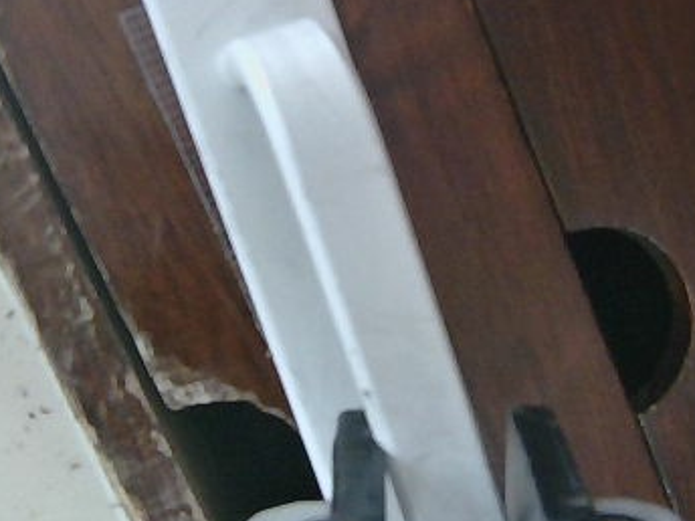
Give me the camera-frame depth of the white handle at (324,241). 5.3 in
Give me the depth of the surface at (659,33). 6.9 in
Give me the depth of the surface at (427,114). 6.7 in
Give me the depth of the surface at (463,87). 6.7 in
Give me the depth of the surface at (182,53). 6.0 in
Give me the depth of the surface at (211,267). 6.5 in
